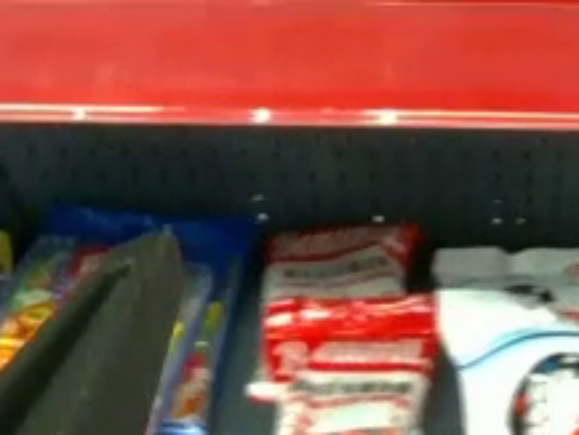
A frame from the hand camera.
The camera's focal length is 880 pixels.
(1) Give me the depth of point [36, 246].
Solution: 729 mm.
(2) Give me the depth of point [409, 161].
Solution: 664 mm.
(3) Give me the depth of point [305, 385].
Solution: 599 mm.
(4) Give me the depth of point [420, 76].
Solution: 253 mm.
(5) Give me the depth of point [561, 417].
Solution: 528 mm.
